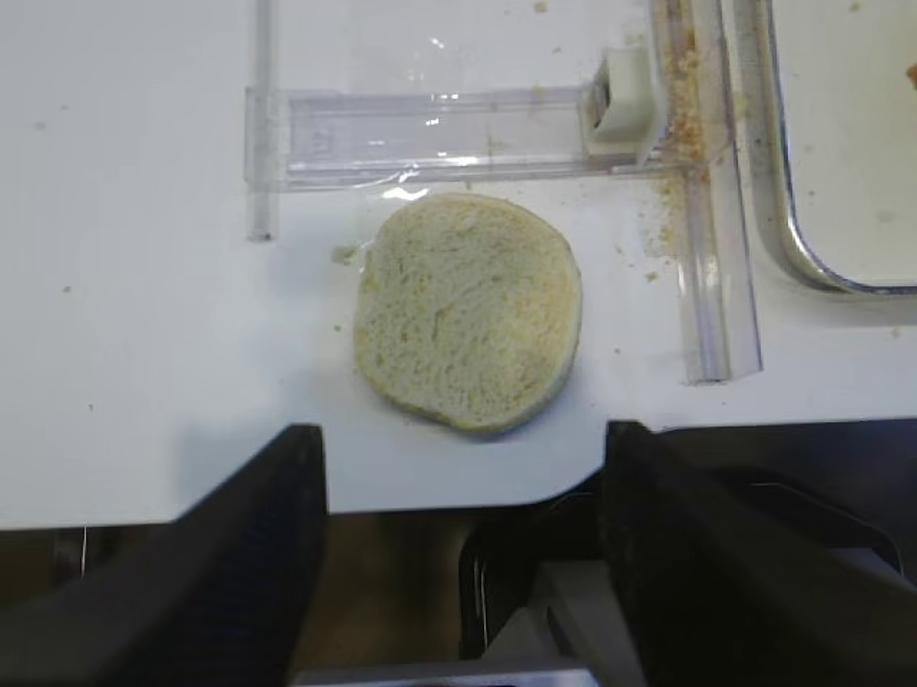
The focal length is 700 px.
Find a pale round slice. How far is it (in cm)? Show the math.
Pixel: (469, 307)
Endpoints: (442, 421), (497, 199)
Span in pixels = √((497 - 442)² + (421 - 199)²) = 229 px
Actual span ≈ 8.4 cm
Depth = focal length × actual span / span in pixels = 700 × 8.4 / 229 = 25.7 cm
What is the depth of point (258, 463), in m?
0.100
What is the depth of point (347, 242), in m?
0.274
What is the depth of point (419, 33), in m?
0.290
